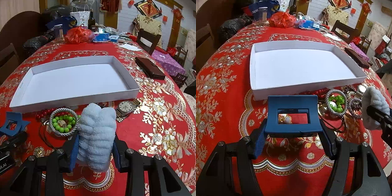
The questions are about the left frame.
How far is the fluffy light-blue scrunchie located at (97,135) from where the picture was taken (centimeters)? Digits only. 9.4
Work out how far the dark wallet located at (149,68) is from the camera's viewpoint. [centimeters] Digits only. 34.8
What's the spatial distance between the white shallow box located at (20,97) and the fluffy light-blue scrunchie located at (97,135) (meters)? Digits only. 0.276
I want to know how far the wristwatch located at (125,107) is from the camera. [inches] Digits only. 8.1
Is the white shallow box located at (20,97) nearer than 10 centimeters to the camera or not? no
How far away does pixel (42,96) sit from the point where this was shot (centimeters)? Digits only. 23.9
